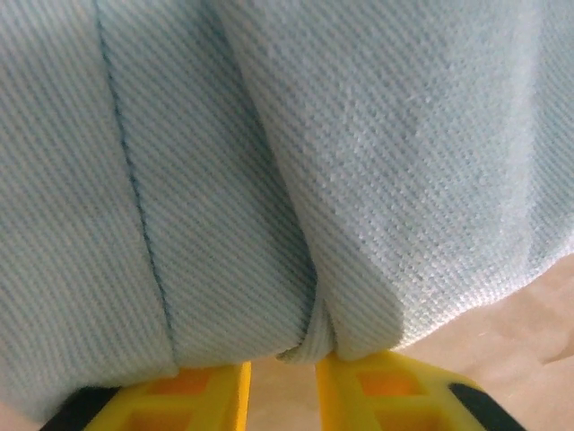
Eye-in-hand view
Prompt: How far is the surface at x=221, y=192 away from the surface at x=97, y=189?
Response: Around 0.8 inches, point to point.

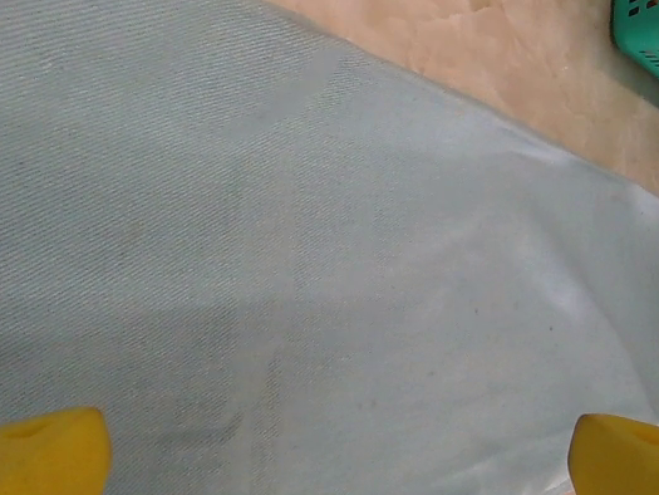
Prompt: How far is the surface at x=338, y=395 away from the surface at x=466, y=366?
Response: Around 3.6 inches, point to point.

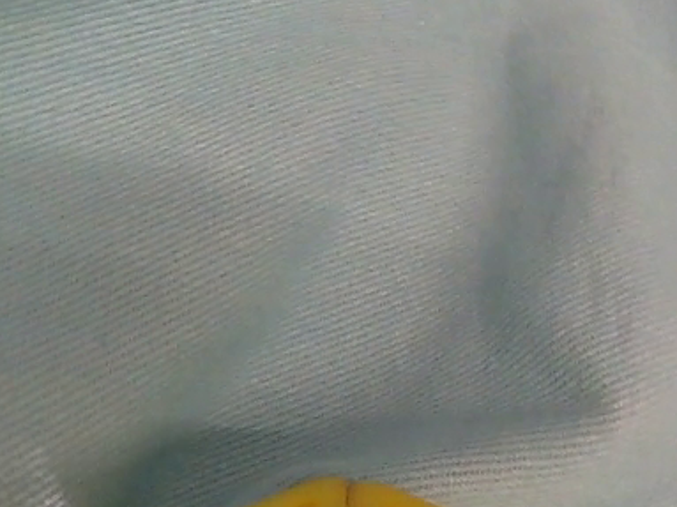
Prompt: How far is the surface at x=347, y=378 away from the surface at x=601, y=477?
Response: Around 1.6 inches, point to point.

